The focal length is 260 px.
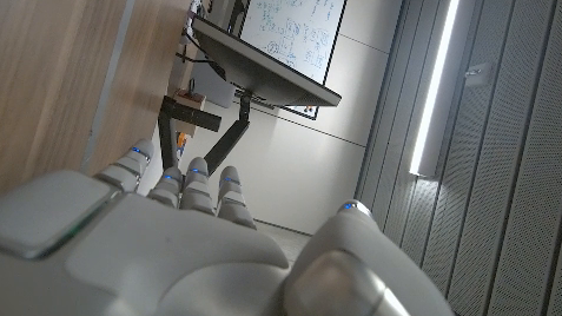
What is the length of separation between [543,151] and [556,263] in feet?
1.411

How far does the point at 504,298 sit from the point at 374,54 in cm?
186.6

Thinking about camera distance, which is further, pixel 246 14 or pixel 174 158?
pixel 246 14

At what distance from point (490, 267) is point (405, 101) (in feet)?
3.905

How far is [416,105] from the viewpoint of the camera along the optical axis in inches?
80.50

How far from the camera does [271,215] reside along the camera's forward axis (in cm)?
228.3

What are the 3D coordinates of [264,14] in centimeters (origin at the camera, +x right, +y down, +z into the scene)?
(-13.0, -97.2, 187.3)

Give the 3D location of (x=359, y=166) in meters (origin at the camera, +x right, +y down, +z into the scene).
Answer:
(0.696, 0.069, 2.457)

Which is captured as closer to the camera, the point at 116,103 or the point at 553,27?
the point at 116,103

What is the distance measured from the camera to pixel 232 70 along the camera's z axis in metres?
0.649

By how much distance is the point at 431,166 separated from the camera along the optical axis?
5.748ft

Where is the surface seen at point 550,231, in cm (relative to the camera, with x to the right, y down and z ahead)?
(107.6, 27.1, 119.0)

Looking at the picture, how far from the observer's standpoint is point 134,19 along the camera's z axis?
270 mm

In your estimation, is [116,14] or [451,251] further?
[451,251]

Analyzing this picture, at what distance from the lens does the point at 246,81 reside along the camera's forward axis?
684 millimetres

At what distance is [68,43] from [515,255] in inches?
65.85

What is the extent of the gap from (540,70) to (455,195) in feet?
2.200

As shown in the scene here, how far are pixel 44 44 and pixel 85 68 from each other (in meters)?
0.055

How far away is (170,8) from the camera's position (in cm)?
38.3

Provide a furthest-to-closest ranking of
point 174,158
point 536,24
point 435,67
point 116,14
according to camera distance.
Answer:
point 435,67 → point 536,24 → point 174,158 → point 116,14

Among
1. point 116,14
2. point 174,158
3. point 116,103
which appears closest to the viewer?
point 116,14

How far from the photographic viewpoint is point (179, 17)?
17.48 inches

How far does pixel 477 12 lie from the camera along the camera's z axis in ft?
5.786
